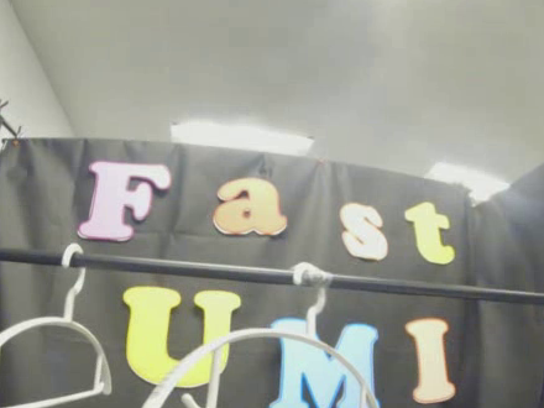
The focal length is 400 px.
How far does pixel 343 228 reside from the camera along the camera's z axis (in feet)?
4.43

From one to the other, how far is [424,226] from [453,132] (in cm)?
175.3

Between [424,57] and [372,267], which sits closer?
[372,267]

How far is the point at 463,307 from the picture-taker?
1276 mm

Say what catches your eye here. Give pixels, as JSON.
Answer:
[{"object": "black rail", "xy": [224, 271]}]

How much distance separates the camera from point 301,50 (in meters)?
2.25

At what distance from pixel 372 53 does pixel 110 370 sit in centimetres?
233.0

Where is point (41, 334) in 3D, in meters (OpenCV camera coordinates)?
(-0.607, 0.387, 0.865)

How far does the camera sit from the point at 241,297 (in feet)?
3.59

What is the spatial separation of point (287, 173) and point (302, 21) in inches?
49.52

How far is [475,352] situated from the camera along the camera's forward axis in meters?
1.15

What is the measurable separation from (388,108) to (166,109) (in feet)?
5.20

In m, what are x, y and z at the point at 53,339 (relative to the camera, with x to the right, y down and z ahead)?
(-0.568, 0.400, 0.865)

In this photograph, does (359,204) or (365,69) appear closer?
(359,204)

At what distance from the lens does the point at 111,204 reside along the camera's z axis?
118.1cm

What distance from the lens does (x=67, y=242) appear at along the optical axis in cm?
108.8

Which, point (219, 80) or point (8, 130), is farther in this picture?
point (219, 80)

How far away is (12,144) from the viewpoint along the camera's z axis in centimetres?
121.5
